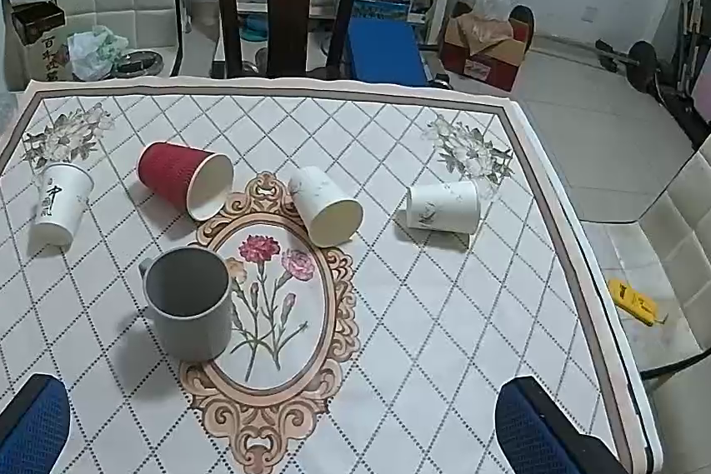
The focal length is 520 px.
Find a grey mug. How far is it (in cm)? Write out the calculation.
Position in the image: (185, 285)
Edge pixels: (180, 247), (199, 361)
Size in pixels = sqrt((199 - 180)^2 + (361 - 247)^2) = 116 px
Real size: about 12.2 cm
Depth = focal length * real size / size in pixels = 520 * 12.2 / 116 = 54.7 cm
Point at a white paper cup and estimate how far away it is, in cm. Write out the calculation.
Position in the image: (333, 217)
Edge pixels: (311, 167), (344, 240)
Size in pixels = sqrt((344 - 311)^2 + (240 - 167)^2) = 80 px
Real size: about 10.4 cm
Depth = focal length * real size / size in pixels = 520 * 10.4 / 80 = 67.6 cm
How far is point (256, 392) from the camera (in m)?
0.522
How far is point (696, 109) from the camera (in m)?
2.185
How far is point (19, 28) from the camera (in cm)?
114.1
